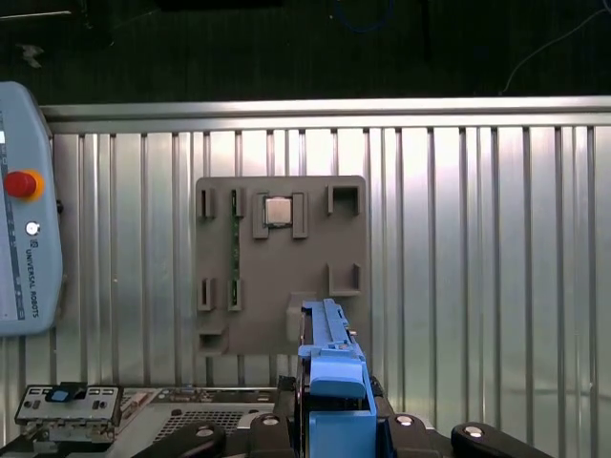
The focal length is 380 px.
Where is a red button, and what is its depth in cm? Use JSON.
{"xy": [20, 183], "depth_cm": 41.1}
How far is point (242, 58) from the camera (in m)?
1.270
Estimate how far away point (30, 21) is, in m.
1.190
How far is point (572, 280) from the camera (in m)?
0.466
